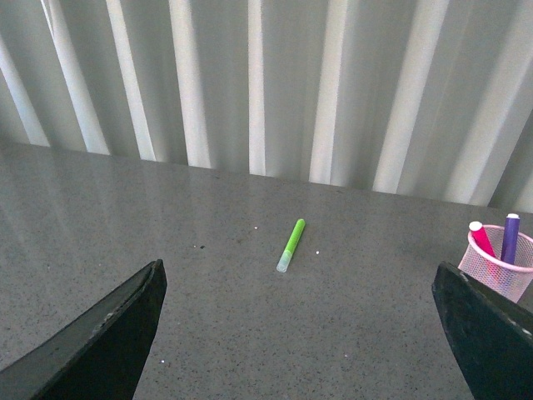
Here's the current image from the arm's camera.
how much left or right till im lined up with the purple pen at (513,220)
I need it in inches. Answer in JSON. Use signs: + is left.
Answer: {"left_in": -12.1}
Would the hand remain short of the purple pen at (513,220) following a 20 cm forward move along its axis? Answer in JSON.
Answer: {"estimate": true}
